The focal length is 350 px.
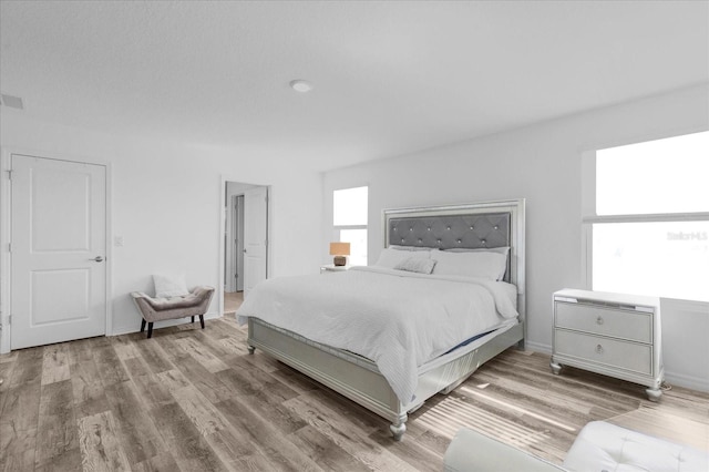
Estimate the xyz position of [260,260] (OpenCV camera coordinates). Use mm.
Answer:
(-1544, 411, 5691)

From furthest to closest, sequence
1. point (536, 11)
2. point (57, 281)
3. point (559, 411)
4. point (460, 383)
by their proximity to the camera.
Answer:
1. point (57, 281)
2. point (460, 383)
3. point (559, 411)
4. point (536, 11)

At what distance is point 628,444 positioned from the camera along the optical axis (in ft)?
4.22

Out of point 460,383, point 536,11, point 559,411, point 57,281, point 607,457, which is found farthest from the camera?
point 57,281

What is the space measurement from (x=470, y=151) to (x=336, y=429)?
3326 mm

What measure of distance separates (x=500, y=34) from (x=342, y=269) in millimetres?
3474

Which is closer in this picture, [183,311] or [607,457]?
[607,457]

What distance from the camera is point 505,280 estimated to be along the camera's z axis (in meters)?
3.66

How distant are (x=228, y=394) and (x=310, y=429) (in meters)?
0.80

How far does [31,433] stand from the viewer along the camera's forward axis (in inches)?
81.7

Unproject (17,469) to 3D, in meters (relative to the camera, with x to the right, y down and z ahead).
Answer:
(-1.73, 1.20, 1.77)

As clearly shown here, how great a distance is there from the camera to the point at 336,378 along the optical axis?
2471mm

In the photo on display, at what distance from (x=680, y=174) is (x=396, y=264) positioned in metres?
2.67

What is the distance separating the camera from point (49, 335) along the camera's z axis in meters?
3.69

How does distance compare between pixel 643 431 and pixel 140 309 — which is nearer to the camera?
pixel 643 431

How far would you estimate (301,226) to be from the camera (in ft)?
19.4

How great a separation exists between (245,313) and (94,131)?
2763 millimetres

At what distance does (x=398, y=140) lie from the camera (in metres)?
4.18

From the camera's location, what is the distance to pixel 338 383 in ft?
8.02

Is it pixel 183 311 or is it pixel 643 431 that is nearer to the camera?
pixel 643 431

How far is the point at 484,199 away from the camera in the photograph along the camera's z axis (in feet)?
13.1

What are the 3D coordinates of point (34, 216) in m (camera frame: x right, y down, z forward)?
(-3.33, -0.20, 3.60)

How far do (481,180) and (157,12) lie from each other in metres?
3.38
